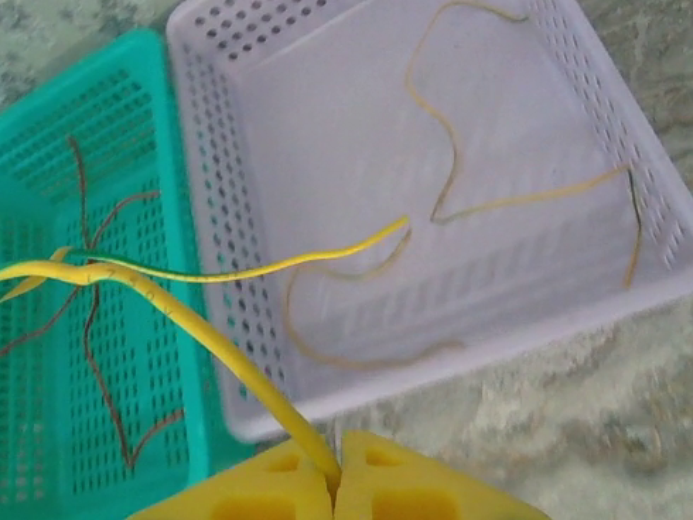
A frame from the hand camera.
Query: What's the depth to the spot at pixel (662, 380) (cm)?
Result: about 29.7 cm
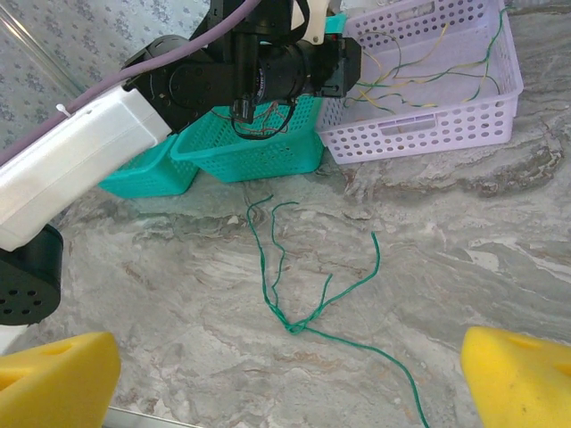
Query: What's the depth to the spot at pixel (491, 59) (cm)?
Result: about 54.9 cm
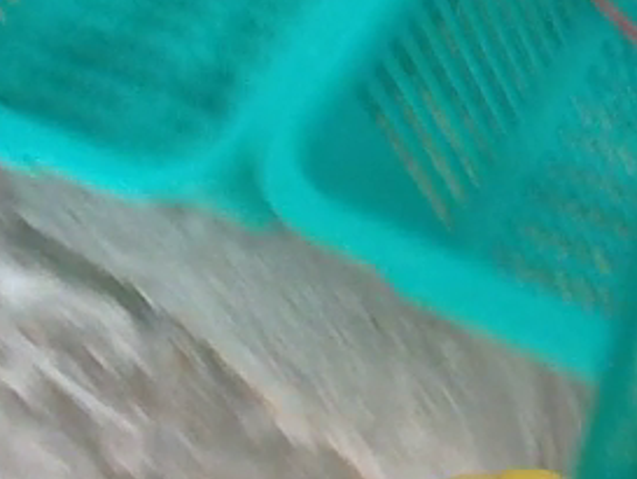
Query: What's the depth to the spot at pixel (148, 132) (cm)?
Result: about 43.1 cm
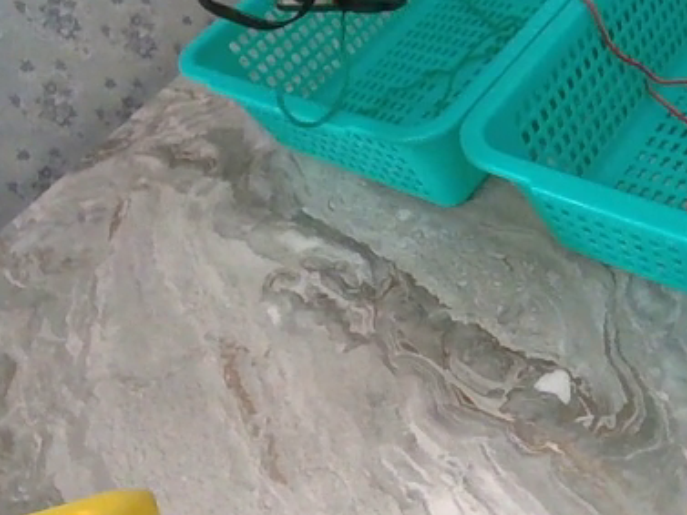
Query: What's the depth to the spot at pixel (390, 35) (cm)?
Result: about 66.4 cm
